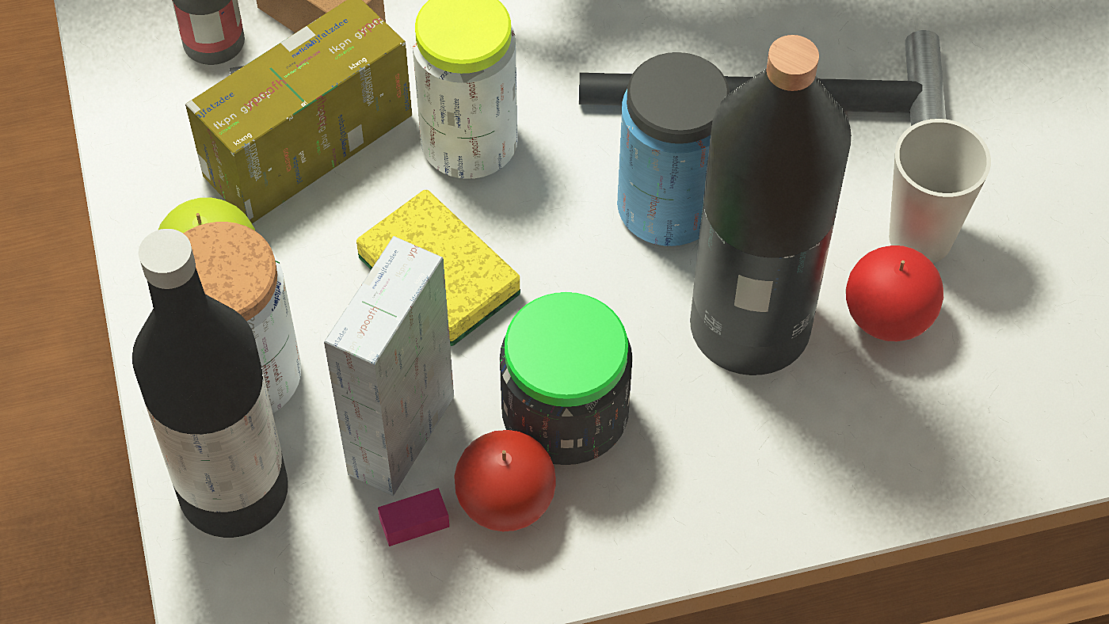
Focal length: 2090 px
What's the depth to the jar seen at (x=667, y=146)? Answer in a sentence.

The camera is 4.7ft from the jar seen at (x=667, y=146).

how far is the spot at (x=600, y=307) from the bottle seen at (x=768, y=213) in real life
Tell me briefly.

Straight line: 0.5ft.

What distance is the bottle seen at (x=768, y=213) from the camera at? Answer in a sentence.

The depth is 4.3ft.

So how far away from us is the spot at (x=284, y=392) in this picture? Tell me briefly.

About 4.8ft.

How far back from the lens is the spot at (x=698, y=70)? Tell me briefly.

4.8ft, roughly.

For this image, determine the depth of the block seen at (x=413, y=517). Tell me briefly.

About 4.6ft.

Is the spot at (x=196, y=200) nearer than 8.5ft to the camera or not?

yep

